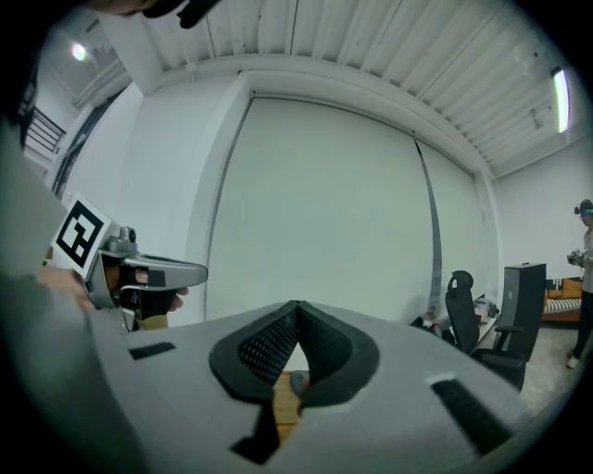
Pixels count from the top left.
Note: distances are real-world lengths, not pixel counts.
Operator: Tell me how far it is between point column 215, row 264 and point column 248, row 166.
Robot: 62.8 centimeters
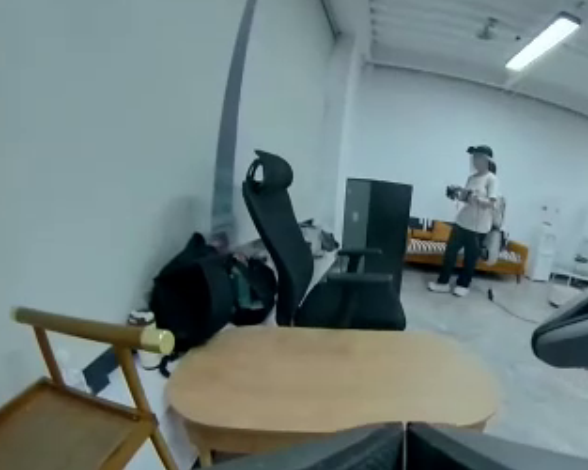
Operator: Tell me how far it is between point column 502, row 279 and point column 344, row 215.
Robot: 257.1 centimeters
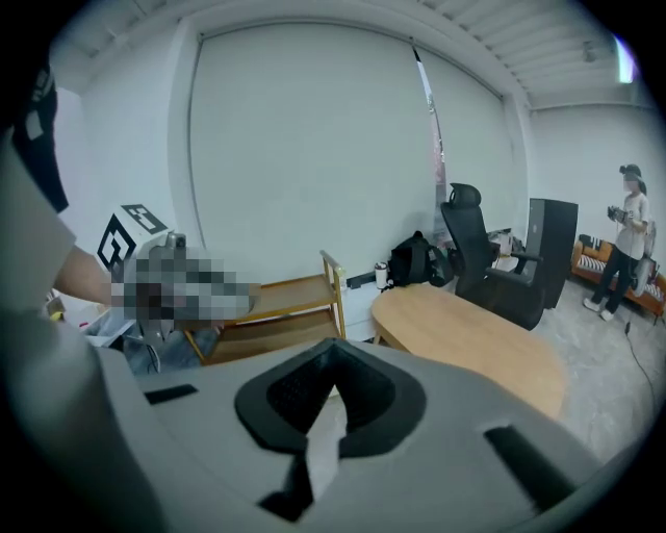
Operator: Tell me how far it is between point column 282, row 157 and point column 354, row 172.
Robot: 45.3 centimeters
